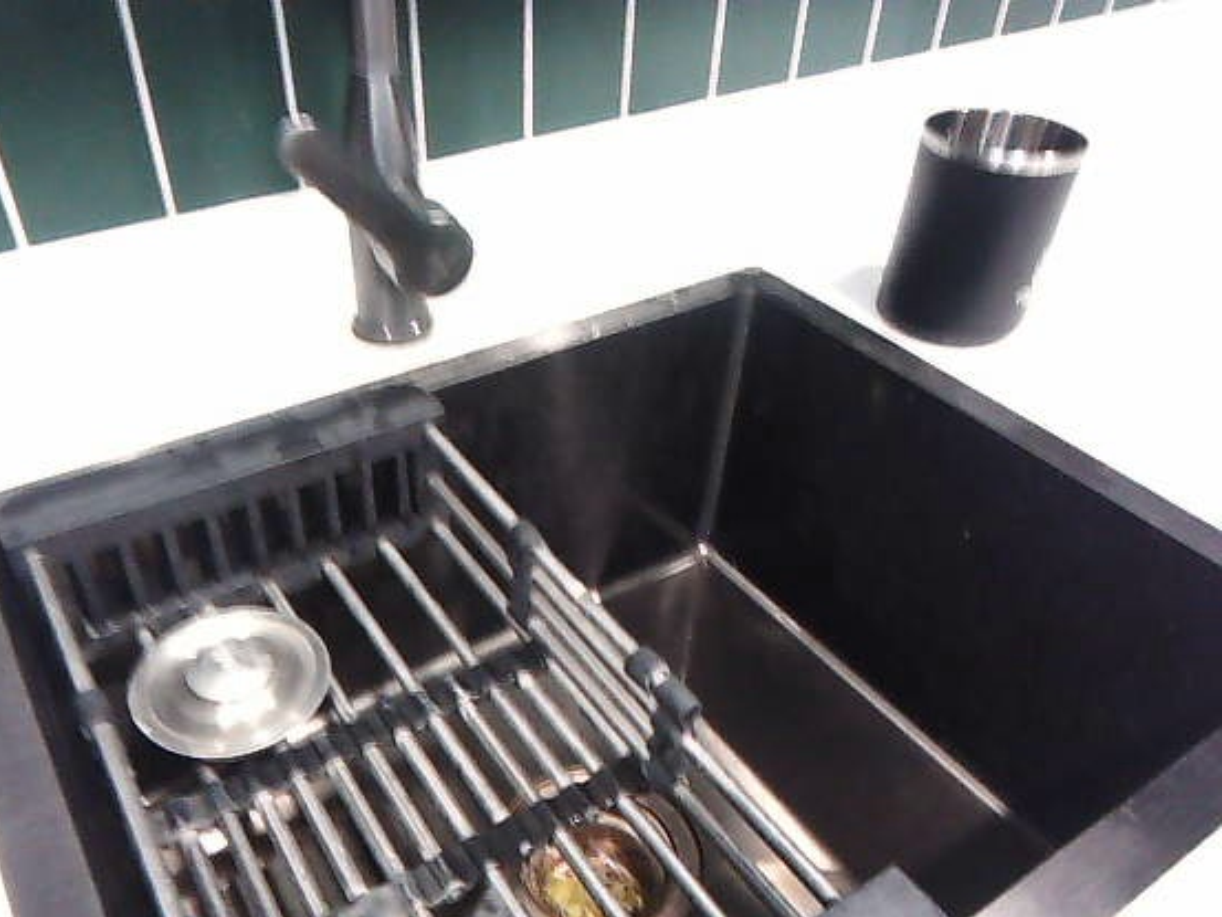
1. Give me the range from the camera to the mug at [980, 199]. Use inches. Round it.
Close to 21 inches.
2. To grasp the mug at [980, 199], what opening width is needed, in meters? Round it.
Close to 0.08 meters.
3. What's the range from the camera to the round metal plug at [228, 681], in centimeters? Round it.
About 44 centimeters from the camera.
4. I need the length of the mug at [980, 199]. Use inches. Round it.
About 5 inches, I think.
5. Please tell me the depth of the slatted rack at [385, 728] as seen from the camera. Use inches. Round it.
Close to 18 inches.
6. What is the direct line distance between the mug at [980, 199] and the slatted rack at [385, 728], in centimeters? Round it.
approx 40 centimeters
